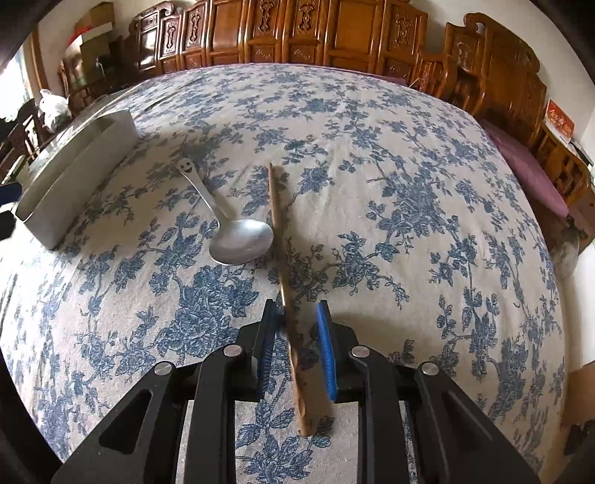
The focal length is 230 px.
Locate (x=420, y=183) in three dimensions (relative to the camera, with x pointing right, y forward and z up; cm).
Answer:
(12.4, 19.7, 6.7)

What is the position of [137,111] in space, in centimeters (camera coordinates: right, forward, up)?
(-33.3, 32.6, 29.2)

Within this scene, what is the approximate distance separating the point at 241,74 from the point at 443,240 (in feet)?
1.746

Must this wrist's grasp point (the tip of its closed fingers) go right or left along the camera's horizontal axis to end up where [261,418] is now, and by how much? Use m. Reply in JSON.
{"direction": "left", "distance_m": 0.019}

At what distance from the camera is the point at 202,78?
414 mm

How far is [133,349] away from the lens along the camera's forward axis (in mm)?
110

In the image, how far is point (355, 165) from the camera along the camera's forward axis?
0.671 ft

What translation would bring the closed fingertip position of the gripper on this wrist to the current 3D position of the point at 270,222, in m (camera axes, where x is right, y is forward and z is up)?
(-0.020, 0.035, 0.058)

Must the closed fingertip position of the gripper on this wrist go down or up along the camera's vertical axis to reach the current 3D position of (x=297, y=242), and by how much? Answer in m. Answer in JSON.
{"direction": "up", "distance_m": 0.042}

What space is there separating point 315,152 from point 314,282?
139mm

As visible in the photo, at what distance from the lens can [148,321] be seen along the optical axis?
12.1 cm

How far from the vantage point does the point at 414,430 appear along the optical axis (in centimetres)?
4.9

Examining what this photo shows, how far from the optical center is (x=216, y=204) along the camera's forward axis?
0.173 metres

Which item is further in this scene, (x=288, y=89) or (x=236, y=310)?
(x=288, y=89)

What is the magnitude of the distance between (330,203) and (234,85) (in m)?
0.369

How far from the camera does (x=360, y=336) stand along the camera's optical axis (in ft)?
0.399

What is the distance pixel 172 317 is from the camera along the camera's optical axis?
124 mm

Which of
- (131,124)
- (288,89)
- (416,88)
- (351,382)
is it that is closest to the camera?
(351,382)

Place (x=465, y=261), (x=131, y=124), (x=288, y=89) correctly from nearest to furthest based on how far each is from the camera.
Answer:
(x=465, y=261)
(x=131, y=124)
(x=288, y=89)

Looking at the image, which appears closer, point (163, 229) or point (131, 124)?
point (163, 229)

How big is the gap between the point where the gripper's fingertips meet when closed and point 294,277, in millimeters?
24

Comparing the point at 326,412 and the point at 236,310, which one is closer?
the point at 326,412

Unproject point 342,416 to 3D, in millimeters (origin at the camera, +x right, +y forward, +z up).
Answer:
(25, 97, -88)

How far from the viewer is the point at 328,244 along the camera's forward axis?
0.155 m

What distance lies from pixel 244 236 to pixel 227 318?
0.175 feet

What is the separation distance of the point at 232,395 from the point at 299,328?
2.64 inches

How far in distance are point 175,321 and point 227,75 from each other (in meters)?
0.549
